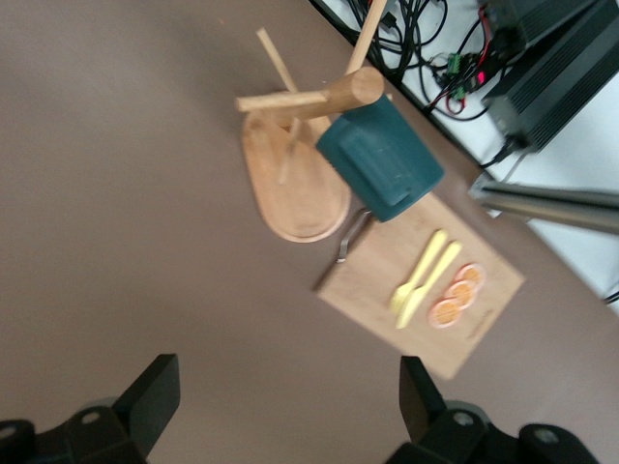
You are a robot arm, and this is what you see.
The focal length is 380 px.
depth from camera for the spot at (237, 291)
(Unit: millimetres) 565mm
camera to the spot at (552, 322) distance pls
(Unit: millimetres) 768mm
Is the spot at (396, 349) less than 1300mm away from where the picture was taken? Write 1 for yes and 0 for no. 1
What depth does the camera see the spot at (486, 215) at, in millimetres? 662mm
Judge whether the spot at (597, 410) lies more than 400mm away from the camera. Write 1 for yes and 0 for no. 1
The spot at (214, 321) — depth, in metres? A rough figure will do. 0.56m
